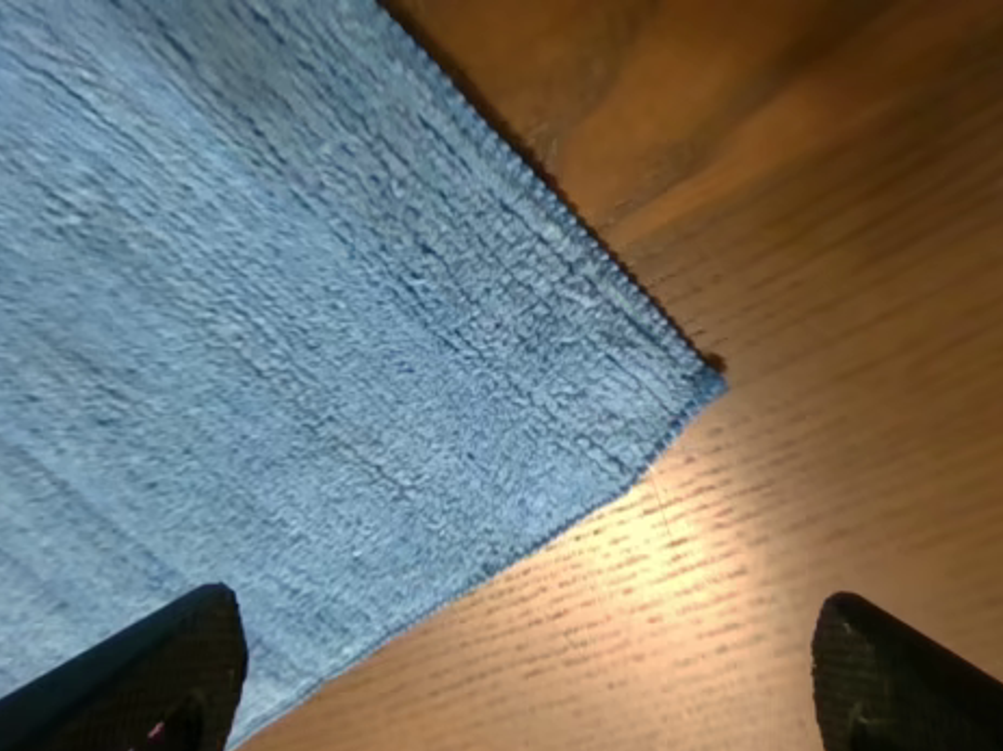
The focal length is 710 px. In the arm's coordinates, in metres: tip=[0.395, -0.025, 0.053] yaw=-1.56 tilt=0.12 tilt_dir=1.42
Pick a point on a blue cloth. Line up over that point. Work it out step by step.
Blue cloth: at (256, 356)
Where the gripper would land: (558, 430)
Gap right in the picture ≈ -0.068 m
Gap up in the picture ≈ 0.014 m
Picture right, in the arm's axes = (cos(yaw), sin(yaw)) = (cos(-1.56), sin(-1.56)) = (0.011, -1.000)
Picture up, in the arm's axes = (-sin(yaw), cos(yaw)) = (1.000, 0.011)
Move = gap right × picture right + gap up × picture up = -0.068 × (0.011, -1.000) + 0.014 × (1.000, 0.011) = (0.013, 0.068) m
Target = tip + move = (0.395, -0.025) + (0.013, 0.068) = (0.408, 0.043) m
Distance to move = √(0.013² + 0.068²) = 0.069 m
Lined up already (within 0.02 m)? 0.069 ≥ 0.02, so no
